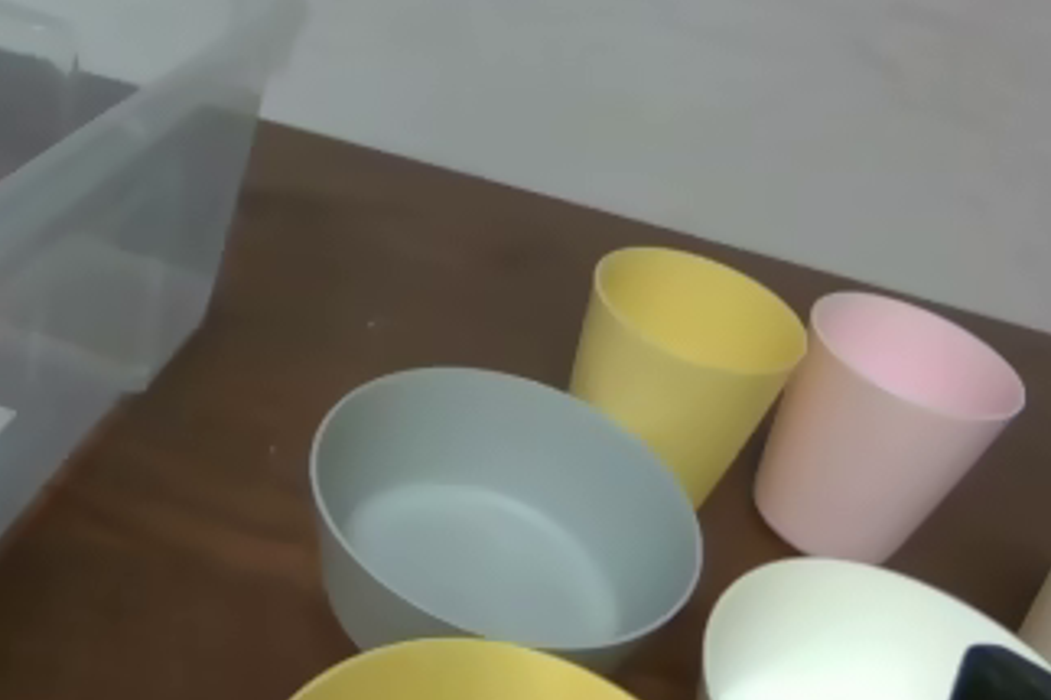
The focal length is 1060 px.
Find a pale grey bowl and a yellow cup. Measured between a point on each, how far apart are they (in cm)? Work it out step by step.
Pale grey bowl: at (509, 516), depth ≈ 36.8 cm
Yellow cup: at (668, 385), depth ≈ 34.1 cm
Gap across the image ≈ 6.8 cm
Depth gap = 36.8 - 34.1 = 2.7 cm
Distance = √(gap across the image² + depth gap²) = √(6.8² + 2.7²) = 7.3 cm
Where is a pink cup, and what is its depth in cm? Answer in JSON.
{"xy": [899, 402], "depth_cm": 34.1}
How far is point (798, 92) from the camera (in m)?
0.570
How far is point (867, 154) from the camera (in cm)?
58.2
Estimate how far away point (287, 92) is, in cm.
60.8
